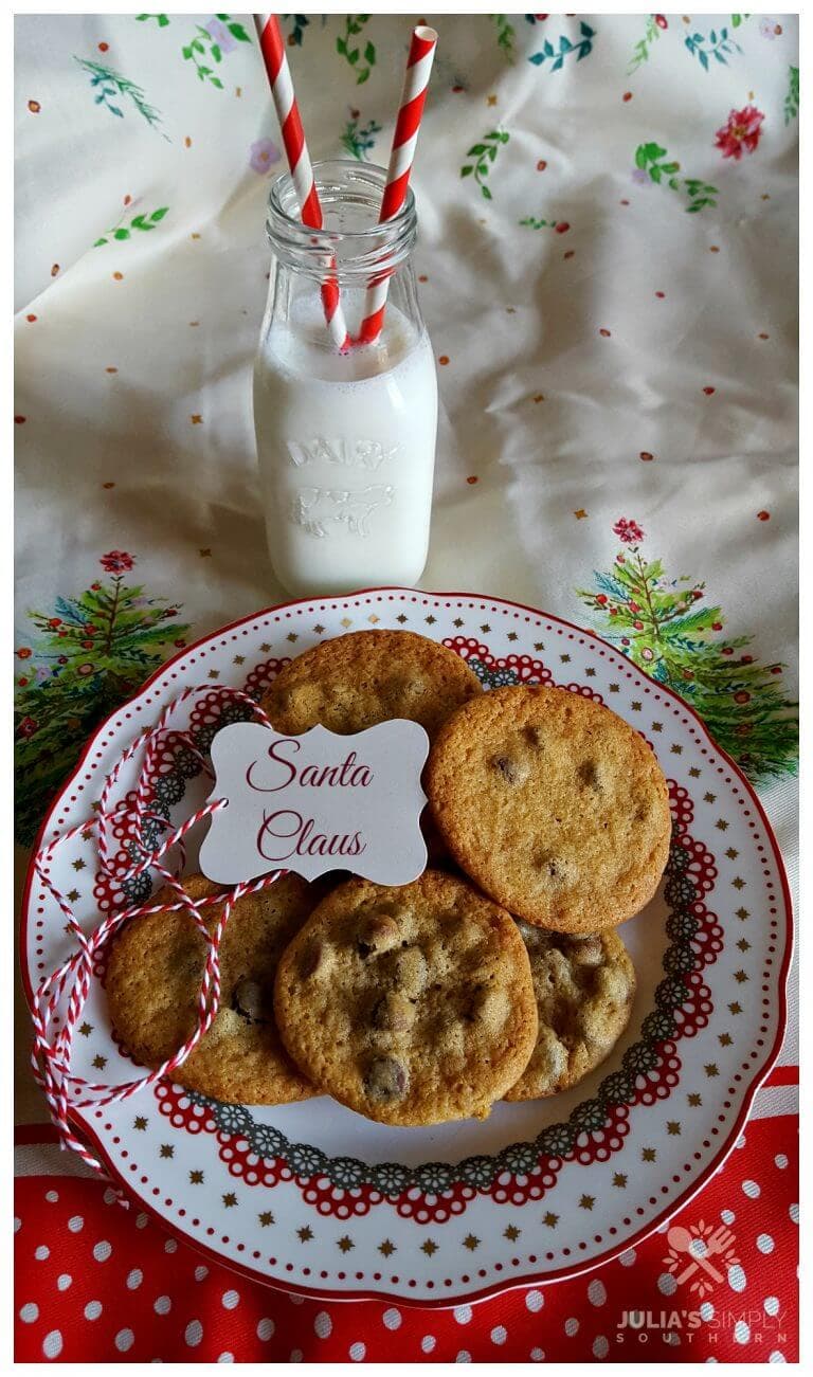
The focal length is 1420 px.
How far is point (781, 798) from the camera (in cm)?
47.1
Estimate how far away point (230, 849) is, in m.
0.41
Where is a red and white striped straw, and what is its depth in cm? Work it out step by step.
Position in the image: (297, 157)
Endpoints: (265, 14), (342, 347)
Apparent size = sqrt((342 - 265)^2 + (347 - 14)^2) = 342 px
Actual size ≈ 9.7 cm
Depth = focal length * actual size / apparent size = 1420 * 9.7 / 342 = 40.3 cm
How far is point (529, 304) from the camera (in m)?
0.64
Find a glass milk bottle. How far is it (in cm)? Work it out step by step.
Position in the image: (345, 397)
Endpoints: (337, 161), (348, 591)
Apparent size = sqrt((348 - 337)^2 + (591 - 161)^2) = 430 px
Actual size ≈ 13.8 cm
Depth = focal length * actual size / apparent size = 1420 * 13.8 / 430 = 45.6 cm
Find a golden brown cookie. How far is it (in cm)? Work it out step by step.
Position in the image: (410, 1000)
Endpoints: (283, 956), (534, 1044)
Apparent size = sqrt((534 - 283)^2 + (1044 - 956)^2) = 266 px
Actual size ≈ 7.1 cm
Depth = focal length * actual size / apparent size = 1420 * 7.1 / 266 = 37.9 cm
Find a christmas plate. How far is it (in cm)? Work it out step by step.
Position in the image: (524, 1152)
Endpoints: (88, 1140), (783, 898)
Apparent size = sqrt((783 - 88)^2 + (1140 - 898)^2) = 736 px
Actual size ≈ 20.0 cm
Depth = focal length * actual size / apparent size = 1420 * 20.0 / 736 = 38.6 cm
